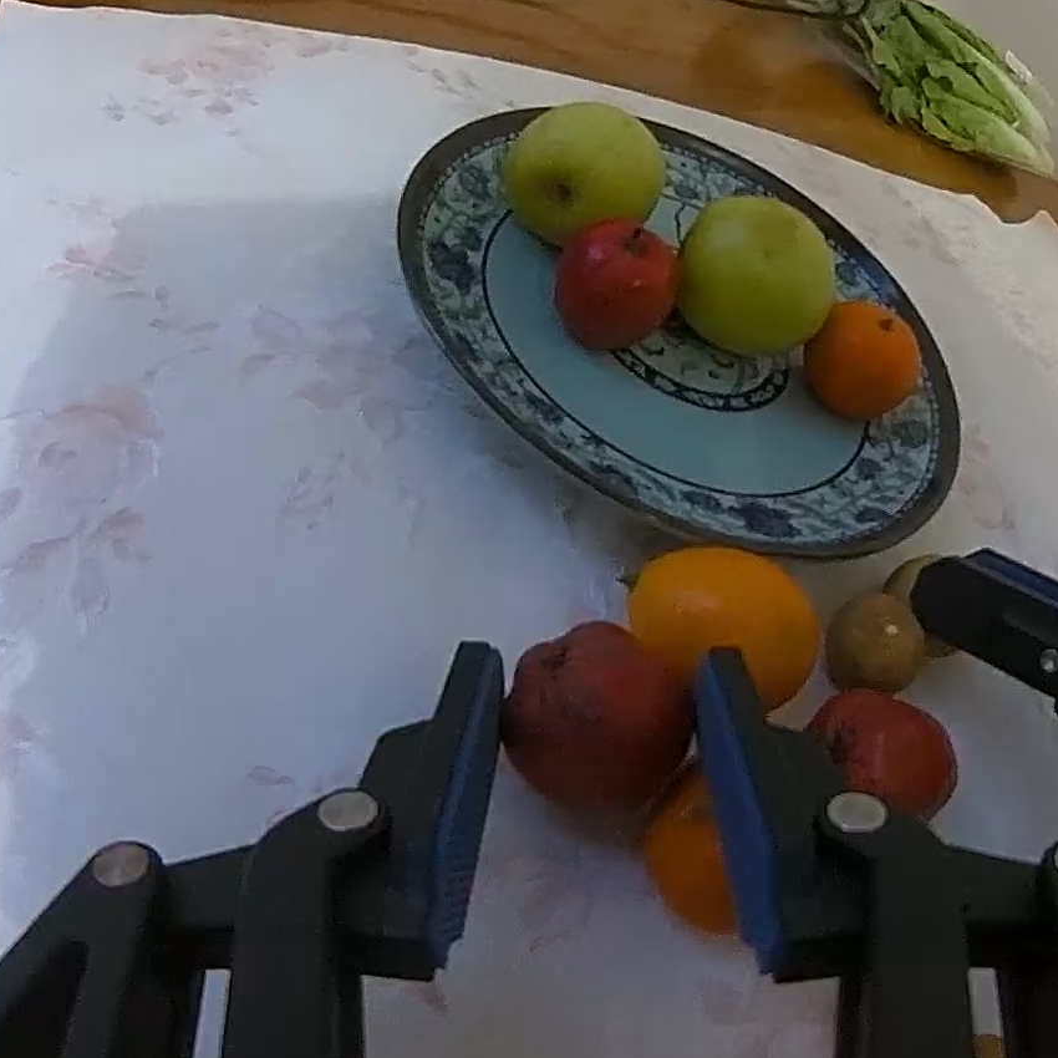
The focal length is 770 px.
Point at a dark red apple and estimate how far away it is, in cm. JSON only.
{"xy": [593, 723], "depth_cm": 11.3}
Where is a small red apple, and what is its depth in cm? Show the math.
Pixel: (613, 274)
Edges: (616, 219), (616, 349)
Apparent size = 349 − 219 = 130 px
Real size ≈ 3.3 cm
Depth = focal length × real size ÷ apparent size = 770 × 3.3 ÷ 130 = 19.5 cm
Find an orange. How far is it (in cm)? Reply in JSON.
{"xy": [696, 600], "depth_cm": 13.9}
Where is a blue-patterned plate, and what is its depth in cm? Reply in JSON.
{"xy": [723, 448], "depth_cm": 19.5}
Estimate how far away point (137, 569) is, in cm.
12.6
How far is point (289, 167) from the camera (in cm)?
20.6
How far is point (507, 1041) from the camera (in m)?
0.10
